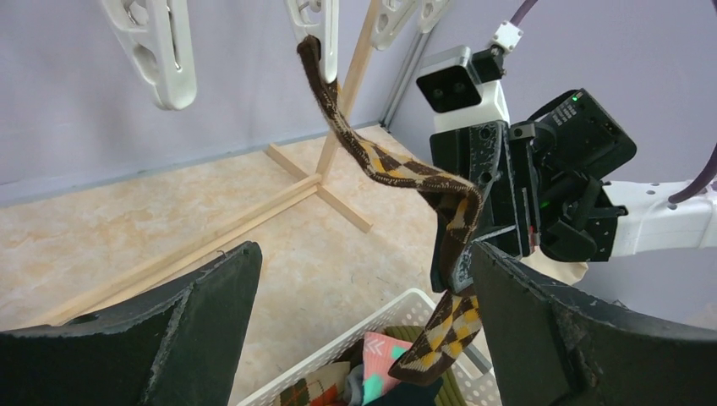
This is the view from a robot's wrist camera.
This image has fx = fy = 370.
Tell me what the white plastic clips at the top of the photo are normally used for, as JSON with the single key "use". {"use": "holding laundry while it hangs to dry"}
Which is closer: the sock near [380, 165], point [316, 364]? the sock near [380, 165]
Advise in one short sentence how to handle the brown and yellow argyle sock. Grip the soft fabric firmly but don't tug hard while its end is still clipped.
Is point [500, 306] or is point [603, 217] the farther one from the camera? point [603, 217]
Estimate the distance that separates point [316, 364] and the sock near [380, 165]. 31.2 cm
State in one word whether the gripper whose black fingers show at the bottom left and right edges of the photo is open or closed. Open
